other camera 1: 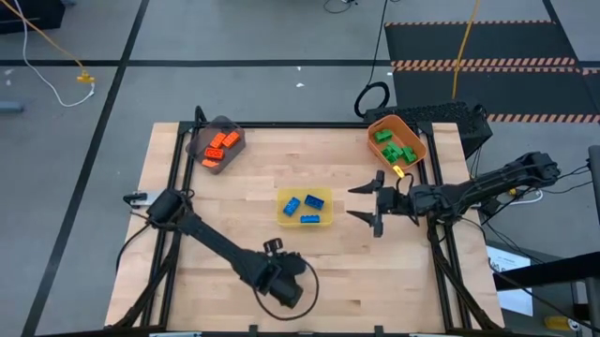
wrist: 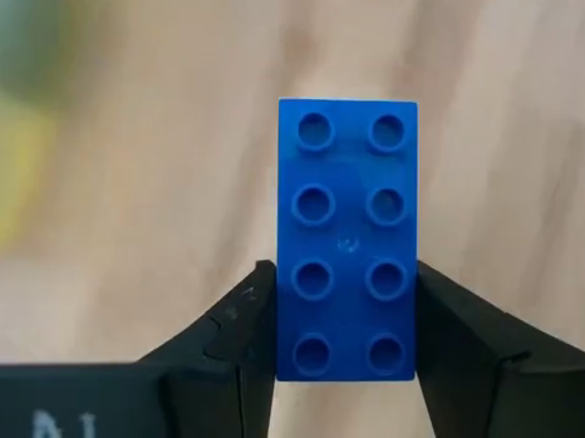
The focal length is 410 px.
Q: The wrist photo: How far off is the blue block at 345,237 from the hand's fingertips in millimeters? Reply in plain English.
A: The blue block at 345,237 is 21 mm away.
